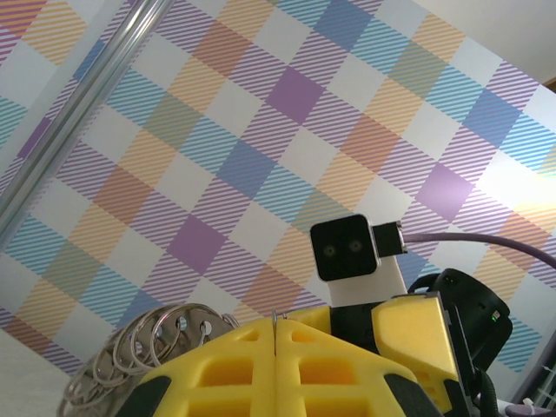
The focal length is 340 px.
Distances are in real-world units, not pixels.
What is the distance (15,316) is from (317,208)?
62.5 centimetres

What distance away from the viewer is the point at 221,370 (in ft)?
0.235

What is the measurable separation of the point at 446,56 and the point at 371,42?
154 mm

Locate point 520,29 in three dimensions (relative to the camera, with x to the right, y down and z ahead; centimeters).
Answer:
(86.3, -62.9, 117.8)

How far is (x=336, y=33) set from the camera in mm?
678

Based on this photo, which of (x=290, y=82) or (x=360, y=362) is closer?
(x=360, y=362)

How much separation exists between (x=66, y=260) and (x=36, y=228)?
0.086 meters

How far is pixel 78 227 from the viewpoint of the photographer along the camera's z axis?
66.5 centimetres

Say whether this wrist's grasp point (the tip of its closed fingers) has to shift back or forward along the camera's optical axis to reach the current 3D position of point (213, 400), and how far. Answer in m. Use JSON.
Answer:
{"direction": "back", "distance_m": 0.035}

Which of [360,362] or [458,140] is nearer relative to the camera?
[360,362]

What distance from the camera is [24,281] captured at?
0.660m

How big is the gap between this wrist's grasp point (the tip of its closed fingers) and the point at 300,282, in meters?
0.580

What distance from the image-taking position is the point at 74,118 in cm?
64.7

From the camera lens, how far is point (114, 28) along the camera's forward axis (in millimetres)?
636

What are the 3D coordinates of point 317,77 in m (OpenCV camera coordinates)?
(0.088, -0.262, 0.675)

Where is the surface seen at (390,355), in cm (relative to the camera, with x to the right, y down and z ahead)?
(4.4, 5.5, 12.7)

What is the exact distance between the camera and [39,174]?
64.3cm

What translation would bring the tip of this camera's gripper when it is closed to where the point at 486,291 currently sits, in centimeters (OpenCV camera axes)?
(15.9, 2.6, 16.1)

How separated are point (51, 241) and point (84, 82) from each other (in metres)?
0.313

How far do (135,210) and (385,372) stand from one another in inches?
26.35

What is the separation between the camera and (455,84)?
0.674 meters

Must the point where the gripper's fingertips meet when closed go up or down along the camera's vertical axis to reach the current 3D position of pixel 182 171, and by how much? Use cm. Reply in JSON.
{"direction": "up", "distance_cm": 11.0}

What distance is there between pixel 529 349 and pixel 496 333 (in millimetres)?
548

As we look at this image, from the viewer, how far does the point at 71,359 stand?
2.141ft
